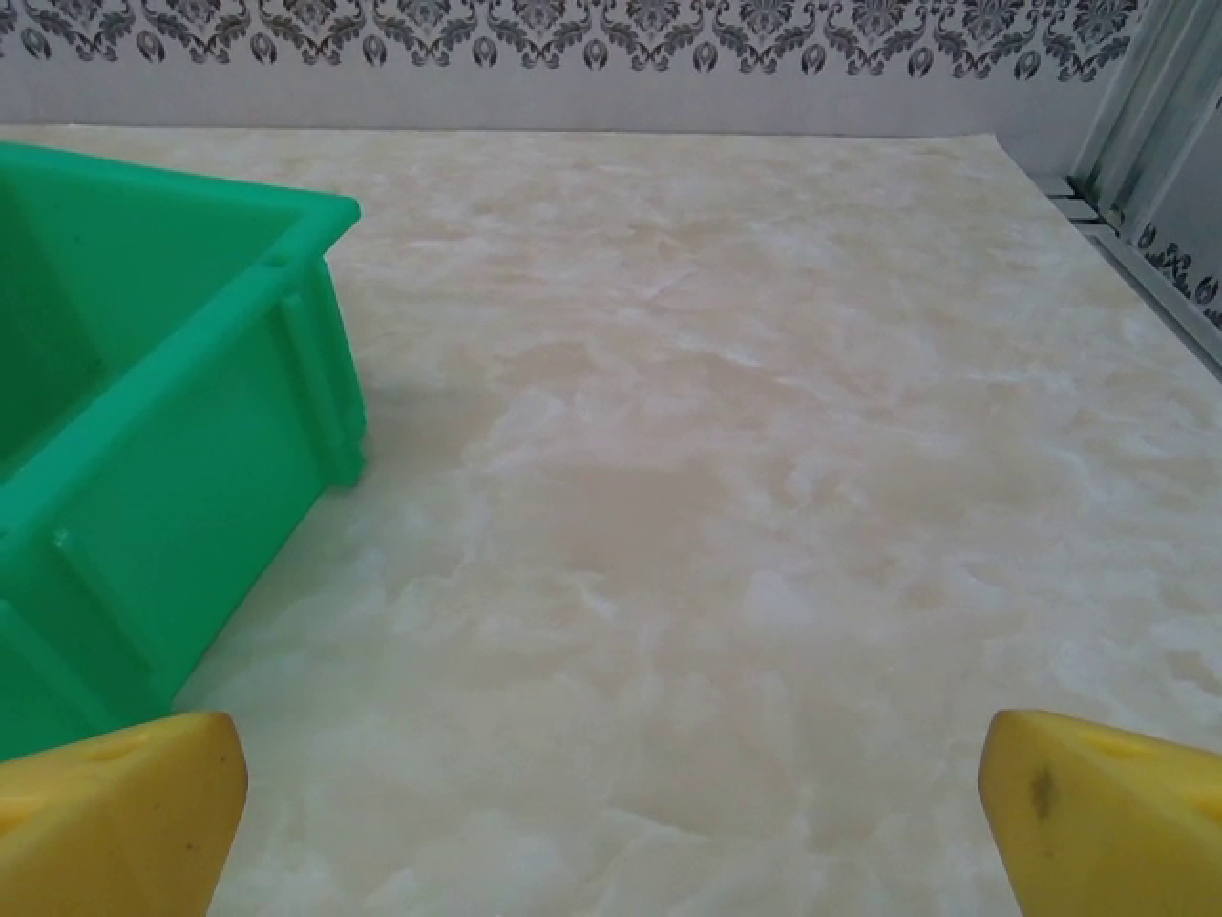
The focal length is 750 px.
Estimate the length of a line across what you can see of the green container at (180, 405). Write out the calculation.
Actual span ≈ 13.6 cm
Edge pixels: (182, 174), (182, 682)
Apparent span = 682 − 174 = 508 px
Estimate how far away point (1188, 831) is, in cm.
6.3
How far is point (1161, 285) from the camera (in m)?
0.399
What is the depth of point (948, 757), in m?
0.177
